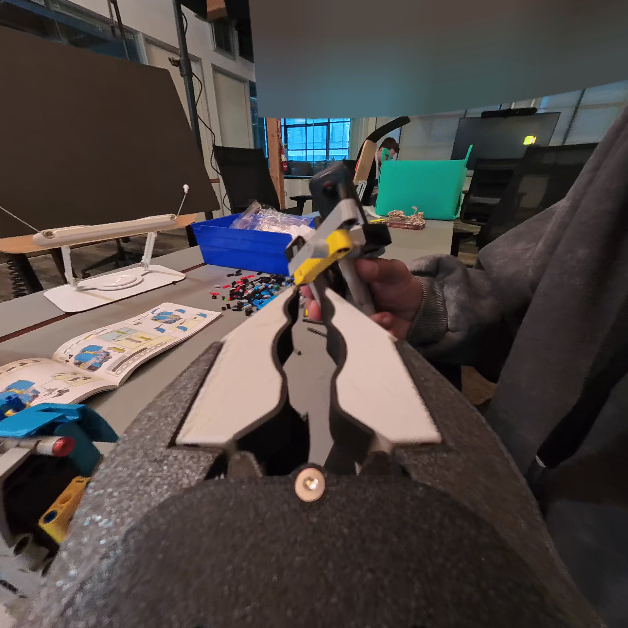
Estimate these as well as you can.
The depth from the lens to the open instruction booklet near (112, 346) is 34.8 centimeters.
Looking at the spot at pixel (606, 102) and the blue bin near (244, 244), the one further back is the spot at pixel (606, 102).
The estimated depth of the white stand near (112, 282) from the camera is 55.7 centimeters.
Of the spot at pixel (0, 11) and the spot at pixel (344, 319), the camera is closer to the spot at pixel (344, 319).
